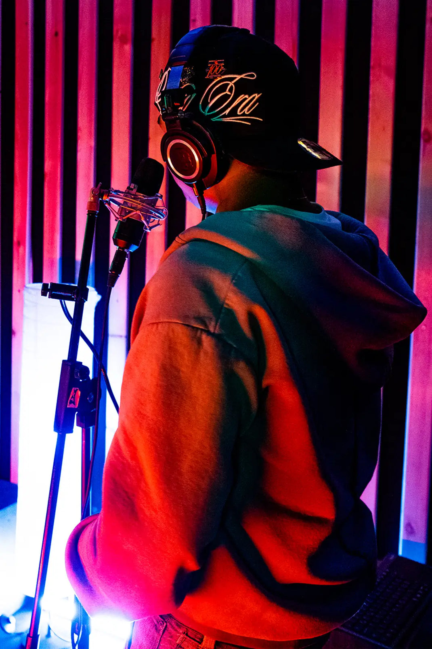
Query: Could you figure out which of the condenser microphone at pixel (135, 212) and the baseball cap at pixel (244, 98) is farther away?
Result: It's the condenser microphone.
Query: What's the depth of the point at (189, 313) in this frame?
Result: 90.5 cm or so.
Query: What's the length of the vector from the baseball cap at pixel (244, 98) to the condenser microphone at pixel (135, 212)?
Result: 35.6 cm or so.
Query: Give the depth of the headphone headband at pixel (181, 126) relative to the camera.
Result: I'd estimate 110.8 cm.
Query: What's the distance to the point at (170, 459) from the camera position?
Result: The point at (170, 459) sits about 90.6 cm away.
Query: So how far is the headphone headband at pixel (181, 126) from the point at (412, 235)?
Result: Roughly 83.0 cm in a straight line.
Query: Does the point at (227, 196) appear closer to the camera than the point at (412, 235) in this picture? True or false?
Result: true
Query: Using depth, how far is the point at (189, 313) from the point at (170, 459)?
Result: They're about 17.0 cm apart.
